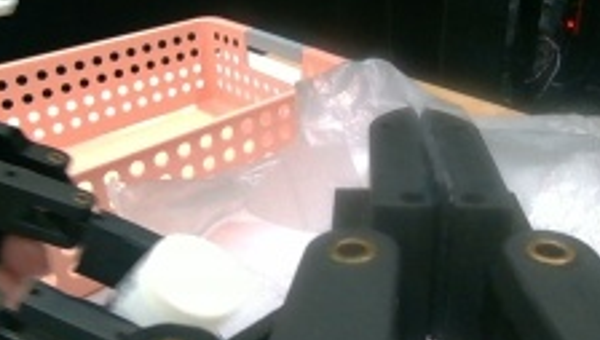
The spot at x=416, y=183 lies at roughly 8.4 centimeters from the camera.
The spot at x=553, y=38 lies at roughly 188.7 centimeters from the camera.
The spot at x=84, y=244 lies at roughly 20.4 centimeters from the camera.
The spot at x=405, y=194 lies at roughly 8.1 centimeters from the camera.
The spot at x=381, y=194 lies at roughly 8.1 centimeters from the camera.
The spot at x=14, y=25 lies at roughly 114.2 centimeters from the camera.
